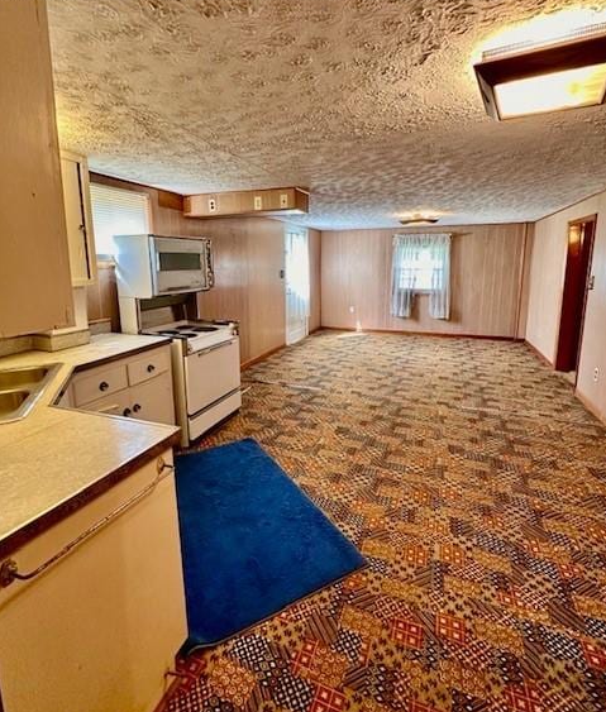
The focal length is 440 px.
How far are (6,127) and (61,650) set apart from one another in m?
1.11

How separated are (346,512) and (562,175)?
332 cm

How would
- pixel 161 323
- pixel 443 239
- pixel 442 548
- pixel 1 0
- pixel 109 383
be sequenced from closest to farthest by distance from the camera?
pixel 1 0
pixel 442 548
pixel 109 383
pixel 161 323
pixel 443 239

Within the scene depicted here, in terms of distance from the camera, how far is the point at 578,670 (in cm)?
152

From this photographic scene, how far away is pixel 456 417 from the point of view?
4074 mm

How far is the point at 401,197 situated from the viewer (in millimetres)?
4896

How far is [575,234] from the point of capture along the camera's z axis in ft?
17.3

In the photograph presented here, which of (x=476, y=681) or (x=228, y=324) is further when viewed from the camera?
(x=228, y=324)

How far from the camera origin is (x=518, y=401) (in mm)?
4532

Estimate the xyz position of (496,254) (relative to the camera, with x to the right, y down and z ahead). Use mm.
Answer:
(3415, -1770, 7822)

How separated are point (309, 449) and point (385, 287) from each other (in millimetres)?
5920

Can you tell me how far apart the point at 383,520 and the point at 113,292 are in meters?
2.77

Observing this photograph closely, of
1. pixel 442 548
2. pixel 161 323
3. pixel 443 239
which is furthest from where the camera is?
pixel 443 239

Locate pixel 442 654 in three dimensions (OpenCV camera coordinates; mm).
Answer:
(522, 1122, 1591)

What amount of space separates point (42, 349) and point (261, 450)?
5.48 ft

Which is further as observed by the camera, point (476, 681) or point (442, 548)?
point (442, 548)

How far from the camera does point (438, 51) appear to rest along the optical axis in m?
1.62

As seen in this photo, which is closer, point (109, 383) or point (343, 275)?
point (109, 383)

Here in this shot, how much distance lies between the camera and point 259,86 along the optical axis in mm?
1903

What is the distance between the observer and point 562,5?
1.34 metres

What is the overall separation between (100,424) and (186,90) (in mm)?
1459

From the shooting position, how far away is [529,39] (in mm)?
1531

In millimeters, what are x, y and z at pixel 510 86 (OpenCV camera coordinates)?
(814, -1054, 1772)
